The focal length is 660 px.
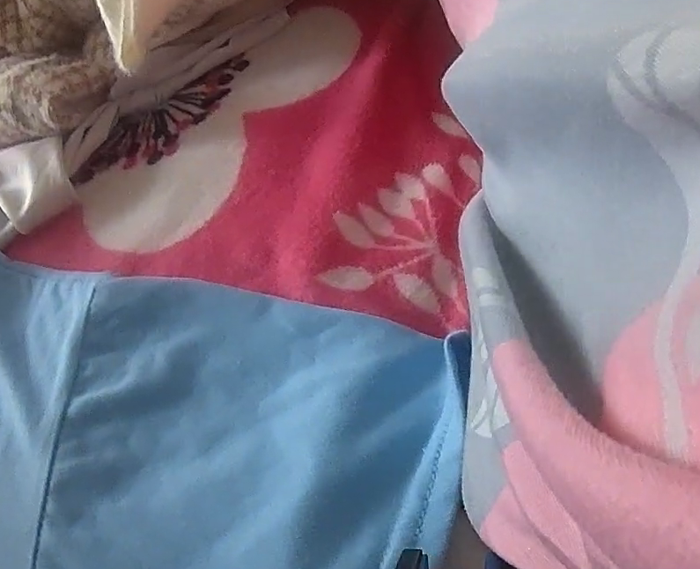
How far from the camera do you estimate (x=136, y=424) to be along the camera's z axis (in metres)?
0.238

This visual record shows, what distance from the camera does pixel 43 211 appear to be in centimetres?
31.8

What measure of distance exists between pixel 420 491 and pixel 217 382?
90mm

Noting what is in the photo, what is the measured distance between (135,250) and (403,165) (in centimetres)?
12.9

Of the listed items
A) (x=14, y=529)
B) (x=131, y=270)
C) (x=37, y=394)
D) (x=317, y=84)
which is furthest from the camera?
(x=317, y=84)

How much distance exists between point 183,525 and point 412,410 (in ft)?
0.290

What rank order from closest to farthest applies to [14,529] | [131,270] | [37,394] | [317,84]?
[14,529], [37,394], [131,270], [317,84]

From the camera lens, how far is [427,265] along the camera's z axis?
10.12 inches

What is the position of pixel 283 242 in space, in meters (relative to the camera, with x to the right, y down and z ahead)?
(-0.028, -0.018, 0.278)

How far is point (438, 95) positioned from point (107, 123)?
18.5 centimetres

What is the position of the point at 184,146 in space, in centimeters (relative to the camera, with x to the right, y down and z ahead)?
(-8.8, -7.4, 33.6)

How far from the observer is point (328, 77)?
13.38 inches

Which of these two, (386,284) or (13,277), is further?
(13,277)

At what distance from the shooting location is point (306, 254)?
0.884 ft

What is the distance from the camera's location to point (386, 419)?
0.214 meters

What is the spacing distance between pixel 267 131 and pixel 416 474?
19.5 centimetres

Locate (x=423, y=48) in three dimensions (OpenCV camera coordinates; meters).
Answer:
(0.035, -0.128, 0.336)

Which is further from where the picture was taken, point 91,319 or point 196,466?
point 91,319

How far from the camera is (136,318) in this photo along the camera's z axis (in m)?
0.261

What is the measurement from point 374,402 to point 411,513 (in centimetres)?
4.2

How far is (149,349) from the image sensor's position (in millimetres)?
255

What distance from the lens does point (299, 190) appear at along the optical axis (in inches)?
11.59
